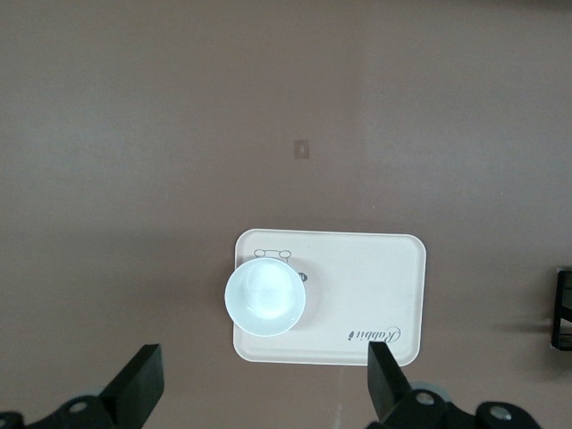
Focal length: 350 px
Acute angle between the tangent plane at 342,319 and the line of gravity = 90°
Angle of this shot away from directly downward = 4°
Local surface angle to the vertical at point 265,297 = 90°
